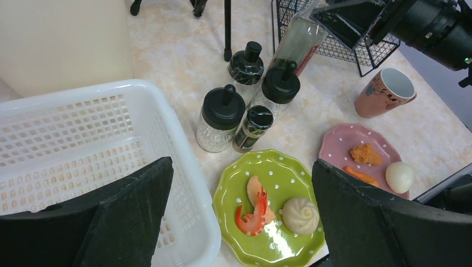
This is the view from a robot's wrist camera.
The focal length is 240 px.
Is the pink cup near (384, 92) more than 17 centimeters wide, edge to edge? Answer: No.
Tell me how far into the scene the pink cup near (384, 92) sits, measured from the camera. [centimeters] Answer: 47.5
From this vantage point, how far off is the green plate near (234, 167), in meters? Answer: 0.406
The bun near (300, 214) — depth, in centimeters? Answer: 36.8
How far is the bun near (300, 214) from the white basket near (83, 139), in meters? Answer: 0.346
